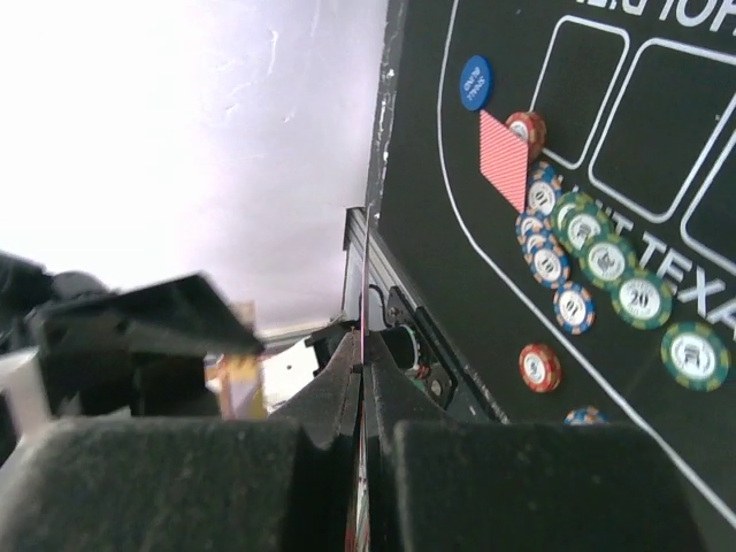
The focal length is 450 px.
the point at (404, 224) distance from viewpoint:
636mm
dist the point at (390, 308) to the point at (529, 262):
341mm
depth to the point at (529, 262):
387mm
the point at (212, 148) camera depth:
679mm
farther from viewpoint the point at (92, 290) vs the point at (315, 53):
the point at (315, 53)
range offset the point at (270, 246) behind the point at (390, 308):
124mm
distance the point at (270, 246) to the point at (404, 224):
301mm
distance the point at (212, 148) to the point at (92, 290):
400mm
